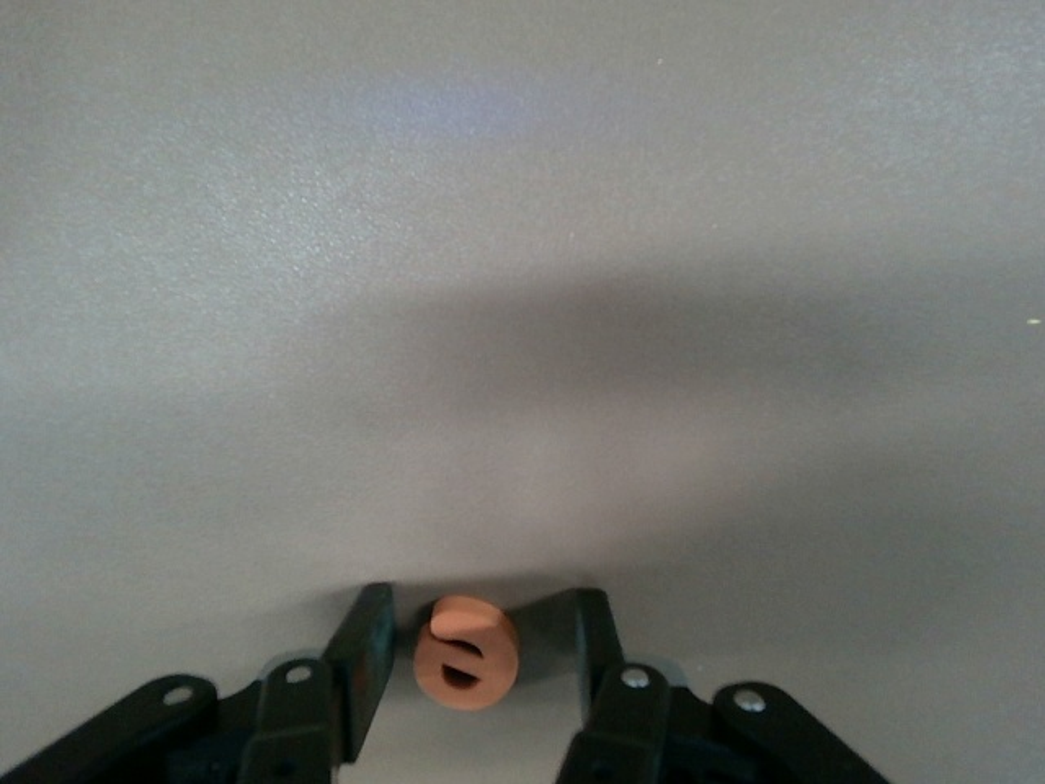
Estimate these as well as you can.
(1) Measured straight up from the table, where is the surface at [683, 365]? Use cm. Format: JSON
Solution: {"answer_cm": 0.0}
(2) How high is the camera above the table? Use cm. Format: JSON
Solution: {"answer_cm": 14.6}
